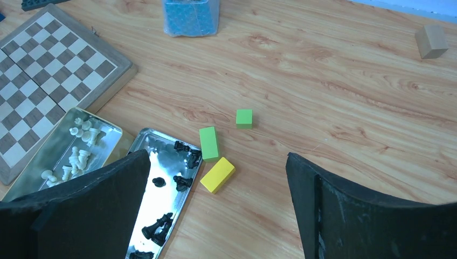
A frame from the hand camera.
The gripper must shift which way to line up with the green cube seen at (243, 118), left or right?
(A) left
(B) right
(B) right
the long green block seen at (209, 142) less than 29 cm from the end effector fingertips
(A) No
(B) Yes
(B) Yes
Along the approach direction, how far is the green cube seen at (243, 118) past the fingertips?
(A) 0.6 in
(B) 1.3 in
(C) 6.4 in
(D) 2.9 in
(C) 6.4 in
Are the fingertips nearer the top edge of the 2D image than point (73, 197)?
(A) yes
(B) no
(A) yes
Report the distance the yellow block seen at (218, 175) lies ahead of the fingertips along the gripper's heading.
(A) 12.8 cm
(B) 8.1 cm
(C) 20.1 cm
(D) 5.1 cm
(B) 8.1 cm
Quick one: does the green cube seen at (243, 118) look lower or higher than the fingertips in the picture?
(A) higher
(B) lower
(A) higher
